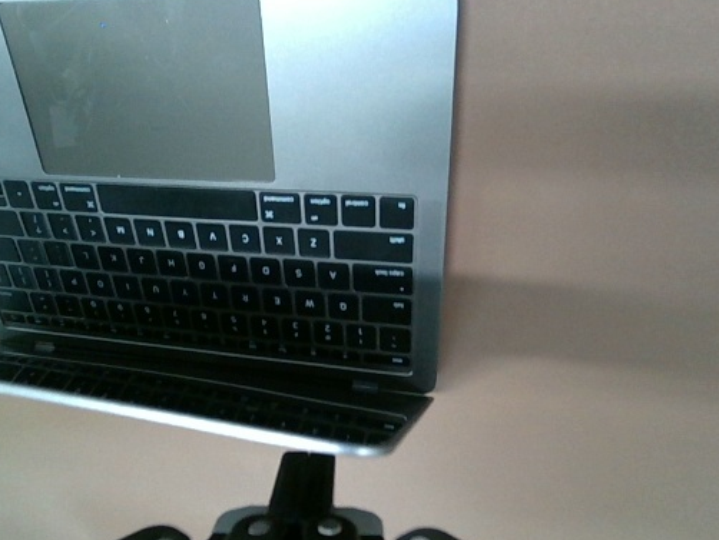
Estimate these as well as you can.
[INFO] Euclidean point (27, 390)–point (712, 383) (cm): 36.5
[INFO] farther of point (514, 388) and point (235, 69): point (514, 388)
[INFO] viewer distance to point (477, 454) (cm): 33.9
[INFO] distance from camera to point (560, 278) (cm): 27.8
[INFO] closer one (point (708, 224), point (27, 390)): point (708, 224)
